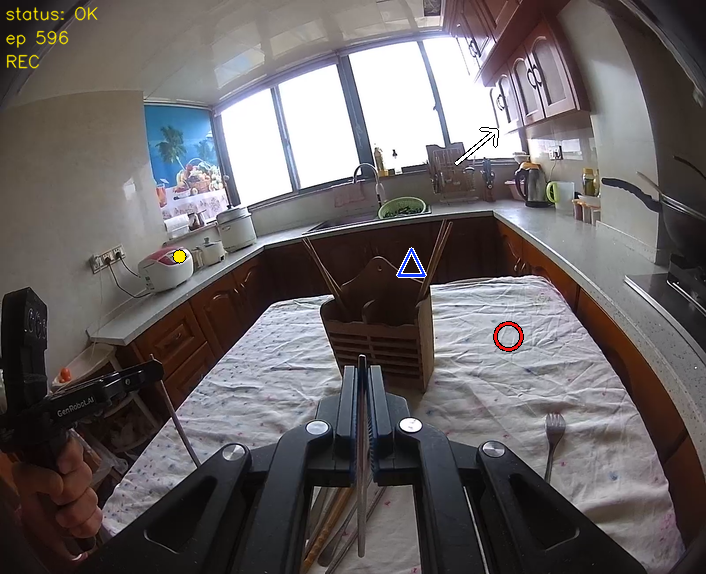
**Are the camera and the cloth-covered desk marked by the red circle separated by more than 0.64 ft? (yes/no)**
yes

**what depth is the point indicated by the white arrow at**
It's 5.0 ft away.

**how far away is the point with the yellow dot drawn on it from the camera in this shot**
Roughly 4.0 ft.

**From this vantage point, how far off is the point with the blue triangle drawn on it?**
Estimated at 5.1 ft.

